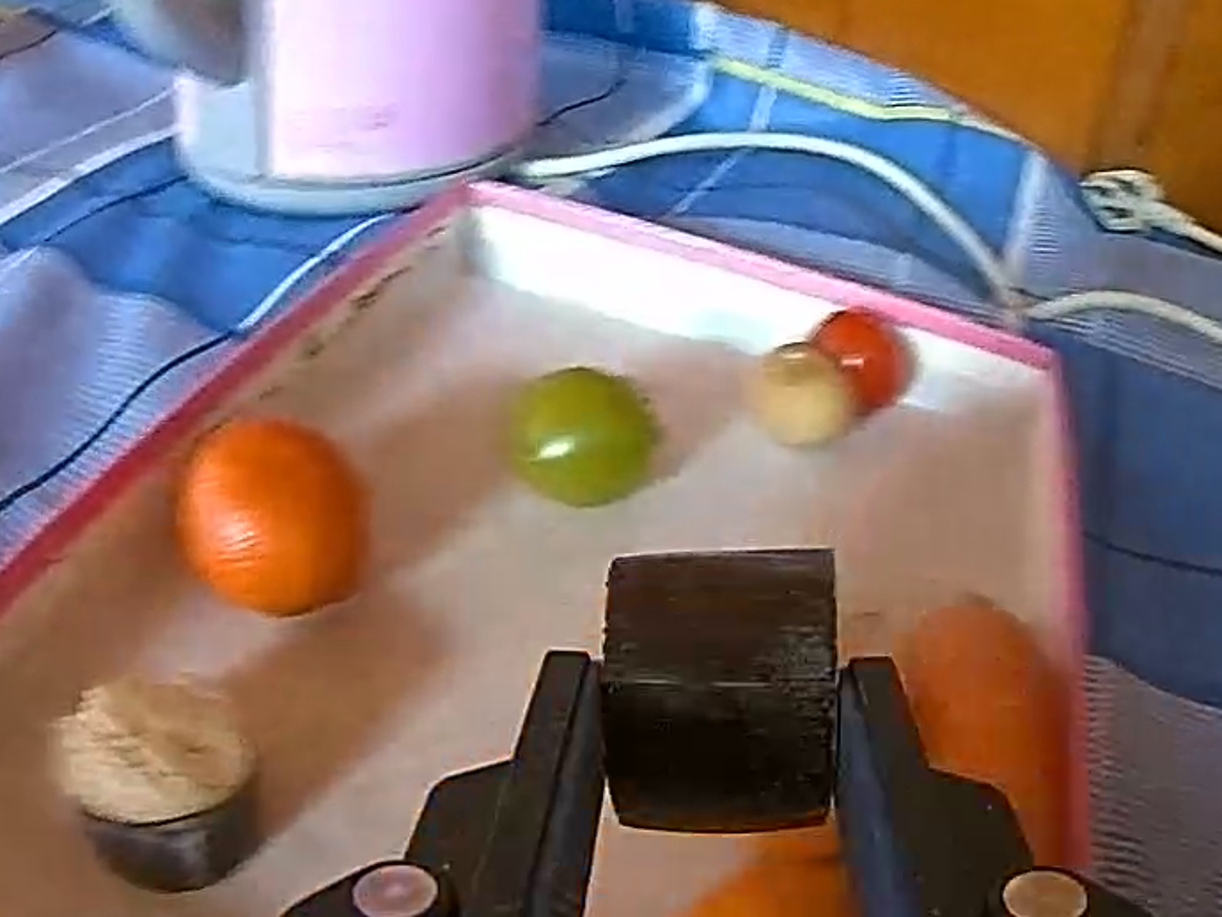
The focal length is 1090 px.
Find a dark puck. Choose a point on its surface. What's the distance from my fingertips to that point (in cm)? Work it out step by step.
Where the fingertips would meet: pixel (708, 679), depth ≈ 13.1 cm
Dark puck: pixel (719, 690), depth ≈ 11.4 cm
Ahead = object depth − fingertip depth = 11.4 − 13.1 = -1.7 cm
Right of the fingertips ≈ 0.1 cm
Down from the fingertips ≈ -0.3 cm
Straight-line distance = √(ahead² + right² + down²) = √((-1.7)² + 0.1² + (-0.3)²) = 1.7 cm
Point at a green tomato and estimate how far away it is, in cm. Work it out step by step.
Position in the image: (582, 433)
Edge pixels: (509, 438), (662, 438)
Size in pixels = 662 − 509 = 153 px
Real size ≈ 3.4 cm
Depth = focal length × real size / size in pixels = 1090 × 3.4 / 153 = 24.2 cm
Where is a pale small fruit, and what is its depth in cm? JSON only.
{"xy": [799, 392], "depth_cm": 28.0}
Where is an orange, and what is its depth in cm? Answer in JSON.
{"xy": [272, 517], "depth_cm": 18.6}
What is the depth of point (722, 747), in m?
0.116
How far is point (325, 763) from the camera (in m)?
0.178
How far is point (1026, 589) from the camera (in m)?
0.245
